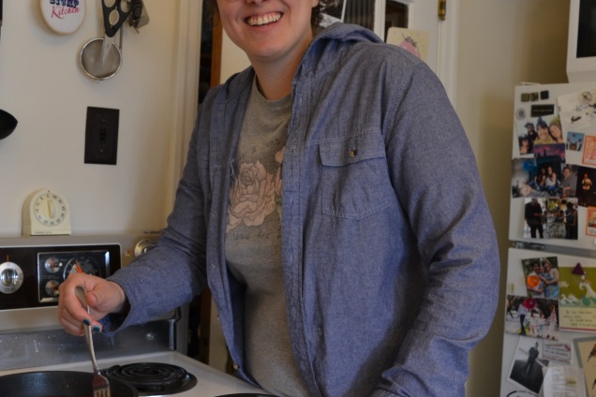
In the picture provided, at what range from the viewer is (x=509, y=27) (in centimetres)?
257

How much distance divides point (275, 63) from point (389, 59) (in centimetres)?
24

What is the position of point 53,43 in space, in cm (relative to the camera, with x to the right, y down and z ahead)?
(-52, -33, 155)

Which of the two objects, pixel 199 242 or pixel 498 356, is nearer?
pixel 199 242

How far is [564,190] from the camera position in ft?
6.82

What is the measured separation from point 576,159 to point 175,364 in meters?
1.21

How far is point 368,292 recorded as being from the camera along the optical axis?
1.16m

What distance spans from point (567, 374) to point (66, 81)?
4.86 ft

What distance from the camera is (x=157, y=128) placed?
1.73 meters

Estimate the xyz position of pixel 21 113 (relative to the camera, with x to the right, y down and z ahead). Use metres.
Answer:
(-0.58, -0.18, 1.52)

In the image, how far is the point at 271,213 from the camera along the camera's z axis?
4.22 ft

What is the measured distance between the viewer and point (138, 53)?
168 centimetres

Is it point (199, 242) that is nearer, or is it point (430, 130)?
point (430, 130)

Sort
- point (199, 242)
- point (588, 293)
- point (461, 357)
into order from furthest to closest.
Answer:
point (588, 293)
point (199, 242)
point (461, 357)

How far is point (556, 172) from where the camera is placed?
82.6 inches

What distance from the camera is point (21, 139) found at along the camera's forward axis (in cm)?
153

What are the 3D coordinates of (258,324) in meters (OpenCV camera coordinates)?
(-0.07, 0.22, 1.34)

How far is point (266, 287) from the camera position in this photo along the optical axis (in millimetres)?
1321

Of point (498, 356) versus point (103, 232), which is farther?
point (498, 356)

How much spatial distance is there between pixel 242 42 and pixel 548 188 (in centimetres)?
116

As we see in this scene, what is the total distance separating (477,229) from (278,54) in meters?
0.46

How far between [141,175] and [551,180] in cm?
114

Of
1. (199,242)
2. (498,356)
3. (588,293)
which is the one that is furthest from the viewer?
(498,356)
